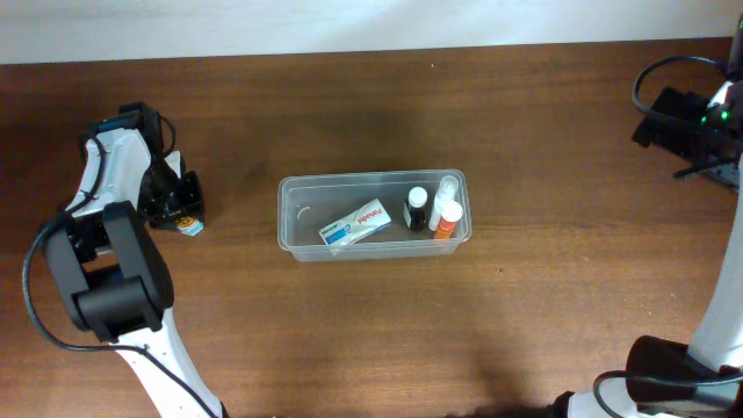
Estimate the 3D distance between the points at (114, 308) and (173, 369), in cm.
11.0
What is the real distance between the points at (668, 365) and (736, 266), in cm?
9.8
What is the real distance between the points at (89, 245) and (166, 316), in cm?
11.2
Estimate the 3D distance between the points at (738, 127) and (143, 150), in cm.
64.7
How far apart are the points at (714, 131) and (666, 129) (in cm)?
8.0
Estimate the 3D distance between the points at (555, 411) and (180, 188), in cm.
64.0
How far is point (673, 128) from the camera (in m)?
0.57
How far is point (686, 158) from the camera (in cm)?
56.7
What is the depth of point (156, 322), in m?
0.56
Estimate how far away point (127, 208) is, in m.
0.54
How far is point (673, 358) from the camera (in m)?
0.44
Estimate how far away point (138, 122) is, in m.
0.70
